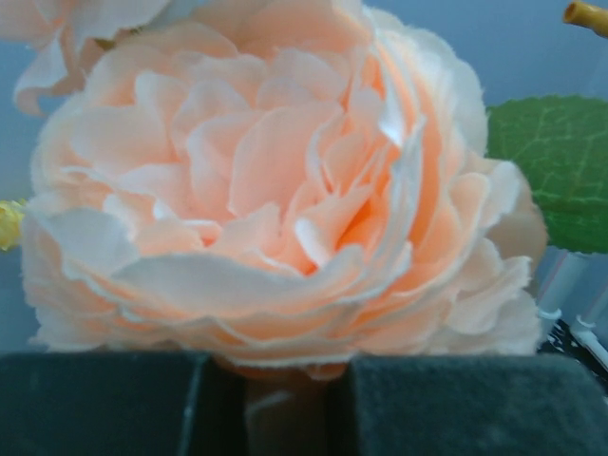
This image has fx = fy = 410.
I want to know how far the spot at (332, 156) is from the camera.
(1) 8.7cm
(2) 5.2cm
(1)
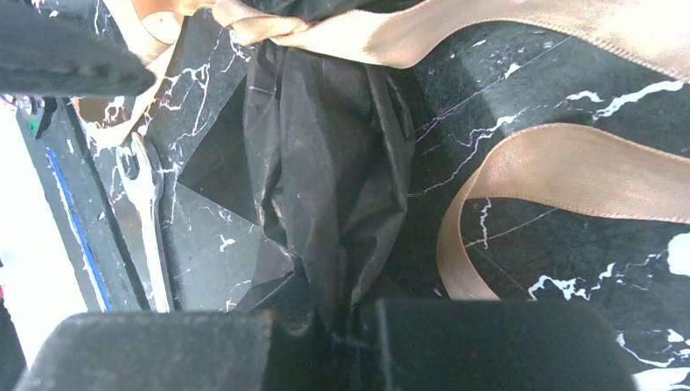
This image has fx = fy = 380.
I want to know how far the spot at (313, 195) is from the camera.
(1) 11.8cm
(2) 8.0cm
(2)
